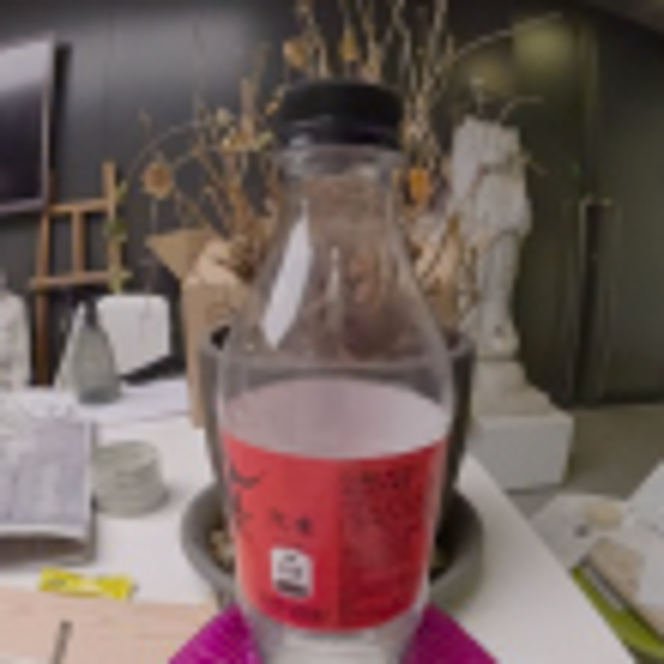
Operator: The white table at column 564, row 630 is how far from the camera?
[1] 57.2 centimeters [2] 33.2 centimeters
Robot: [2]
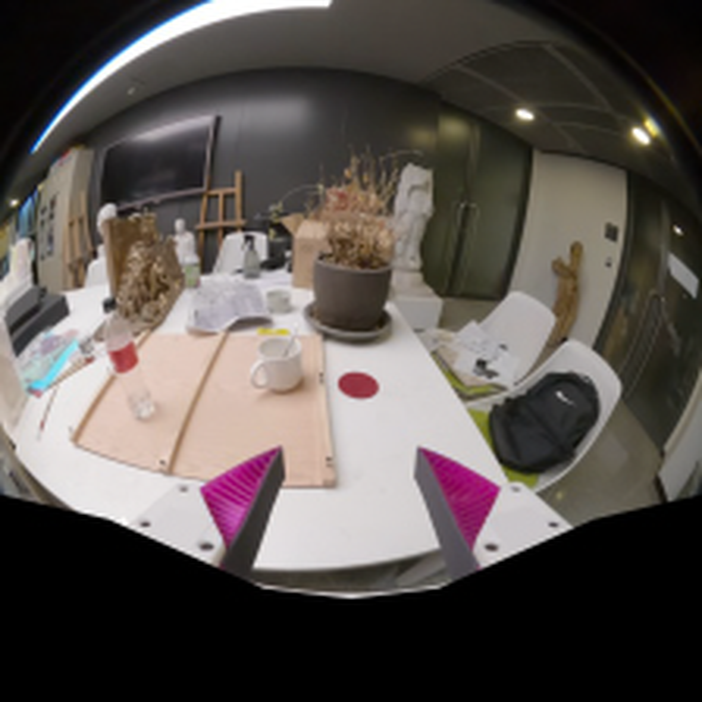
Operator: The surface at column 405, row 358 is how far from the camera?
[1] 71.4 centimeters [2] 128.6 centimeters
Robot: [1]
